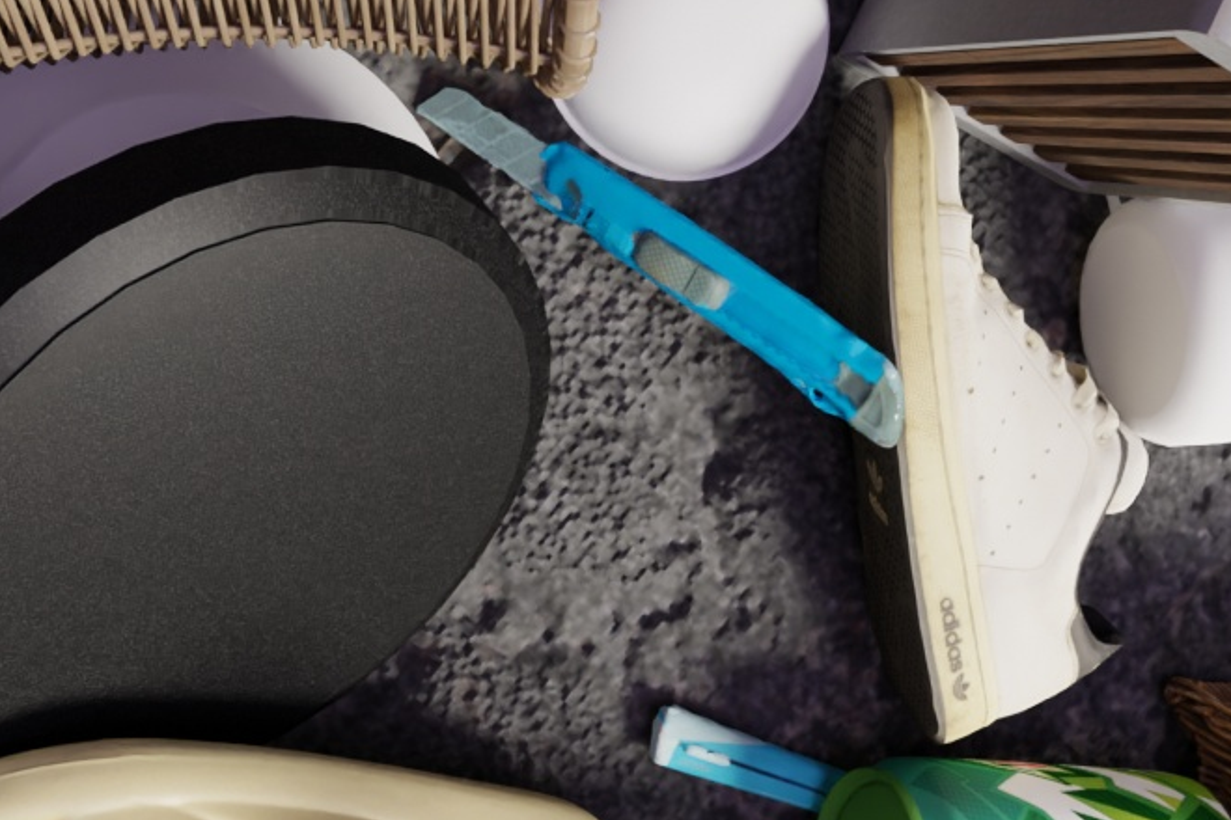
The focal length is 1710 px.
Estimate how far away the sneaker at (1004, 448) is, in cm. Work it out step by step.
Edges: (886, 73), (983, 730)
True span across the view ≈ 23.6 cm
Apparent span = √((983 − 886)² + (730 − 73)²) = 664 px
Distance from the camera = focal length × true span / apparent span = 1710 × 23.6 / 664 = 60.8 cm
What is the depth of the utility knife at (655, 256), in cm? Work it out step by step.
Edges: (446, 87), (903, 422)
True span across the view ≈ 18.7 cm
Apparent span = √((903 − 446)² + (422 − 87)²) = 567 px
Distance from the camera = focal length × true span / apparent span = 1710 × 18.7 / 567 = 56.4 cm
